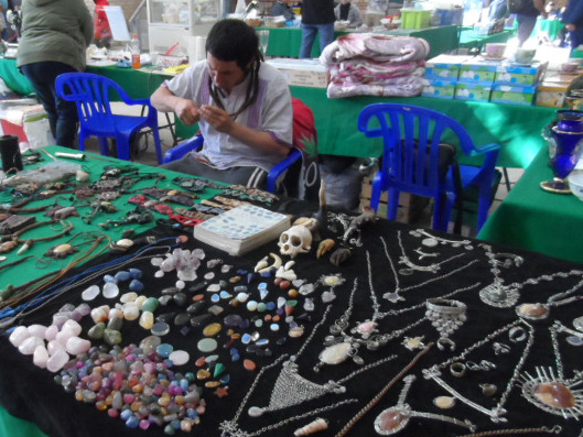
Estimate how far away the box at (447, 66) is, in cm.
291.5
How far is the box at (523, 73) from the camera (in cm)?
273.0
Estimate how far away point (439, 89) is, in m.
2.908
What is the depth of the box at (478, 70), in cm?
282.4
